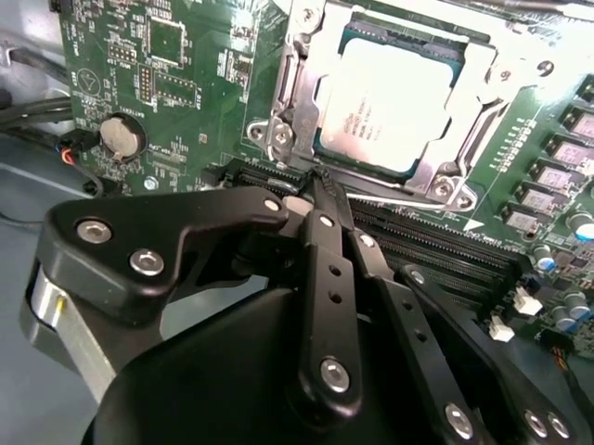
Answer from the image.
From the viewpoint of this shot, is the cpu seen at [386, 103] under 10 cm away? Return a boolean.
false
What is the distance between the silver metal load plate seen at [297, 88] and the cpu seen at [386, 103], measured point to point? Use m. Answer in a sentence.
From the silver metal load plate seen at [297, 88] to the cpu seen at [386, 103] it is 0.035 m.
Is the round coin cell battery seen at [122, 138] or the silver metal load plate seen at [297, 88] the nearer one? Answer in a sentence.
Looking at the round coin cell battery seen at [122, 138] and the silver metal load plate seen at [297, 88], the camera sits closer to the silver metal load plate.
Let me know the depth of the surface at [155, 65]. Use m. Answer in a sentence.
The surface at [155, 65] sits 0.160 m from the camera.
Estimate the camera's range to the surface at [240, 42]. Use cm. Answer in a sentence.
The distance between the lens and the surface at [240, 42] is 14.6 cm.
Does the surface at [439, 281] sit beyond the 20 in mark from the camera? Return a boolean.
false
